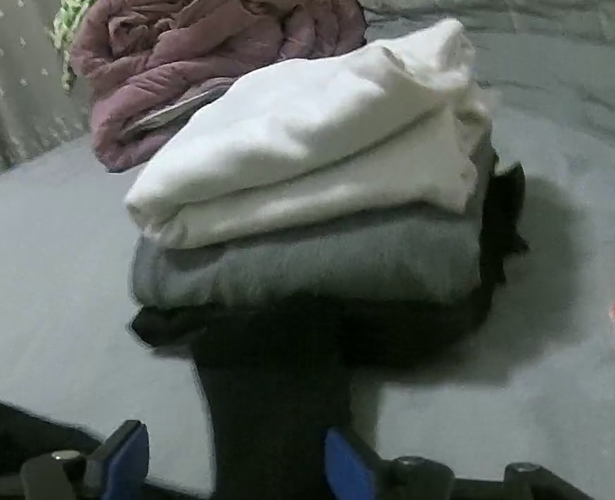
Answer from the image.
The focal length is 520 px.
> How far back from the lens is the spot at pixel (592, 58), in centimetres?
Roughly 42.4 centimetres.
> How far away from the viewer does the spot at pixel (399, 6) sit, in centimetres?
I'd say 73.5 centimetres.
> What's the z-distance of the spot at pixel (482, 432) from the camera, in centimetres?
The camera is 22.3 centimetres from the spot at pixel (482, 432).
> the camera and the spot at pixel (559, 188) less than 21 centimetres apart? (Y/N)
N
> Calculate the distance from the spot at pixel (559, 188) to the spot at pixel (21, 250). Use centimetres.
About 66.1 centimetres apart.
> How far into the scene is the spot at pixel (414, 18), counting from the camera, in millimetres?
713 millimetres or so.
